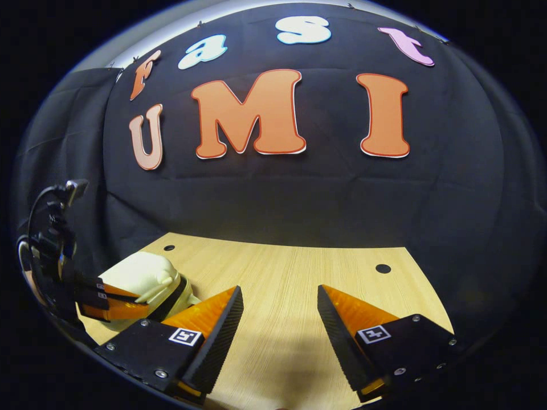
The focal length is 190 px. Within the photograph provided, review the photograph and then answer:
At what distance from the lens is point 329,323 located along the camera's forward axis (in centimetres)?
9.8

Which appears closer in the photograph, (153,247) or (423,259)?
(423,259)

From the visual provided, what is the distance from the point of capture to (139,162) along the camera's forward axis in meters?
0.631

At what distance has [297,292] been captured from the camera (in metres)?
0.432

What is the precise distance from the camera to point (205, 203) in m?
0.635

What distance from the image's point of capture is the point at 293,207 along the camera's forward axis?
1.856 ft

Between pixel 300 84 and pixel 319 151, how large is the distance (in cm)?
22.7

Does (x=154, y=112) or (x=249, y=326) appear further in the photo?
(x=154, y=112)

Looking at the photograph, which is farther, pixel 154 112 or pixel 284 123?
pixel 154 112

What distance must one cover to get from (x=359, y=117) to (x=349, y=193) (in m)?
0.249

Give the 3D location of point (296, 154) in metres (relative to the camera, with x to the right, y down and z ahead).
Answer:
(0.063, -0.158, 0.482)

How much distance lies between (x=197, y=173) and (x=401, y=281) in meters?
0.766

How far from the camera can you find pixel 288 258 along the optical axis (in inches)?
22.85

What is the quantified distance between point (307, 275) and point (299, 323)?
180mm

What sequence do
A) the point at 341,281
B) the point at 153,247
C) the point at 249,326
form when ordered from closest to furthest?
the point at 249,326 → the point at 341,281 → the point at 153,247

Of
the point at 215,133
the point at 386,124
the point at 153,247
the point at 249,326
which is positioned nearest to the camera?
the point at 249,326

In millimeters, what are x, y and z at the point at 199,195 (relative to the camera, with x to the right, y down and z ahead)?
(-271, -42, 626)

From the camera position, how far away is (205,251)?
634mm

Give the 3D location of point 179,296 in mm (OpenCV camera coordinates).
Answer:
(-213, 231, 319)

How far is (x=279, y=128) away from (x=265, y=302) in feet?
1.702

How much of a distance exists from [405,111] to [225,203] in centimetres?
66.3

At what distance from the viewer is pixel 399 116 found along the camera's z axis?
0.352 meters

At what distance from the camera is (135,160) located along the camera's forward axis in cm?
63.1
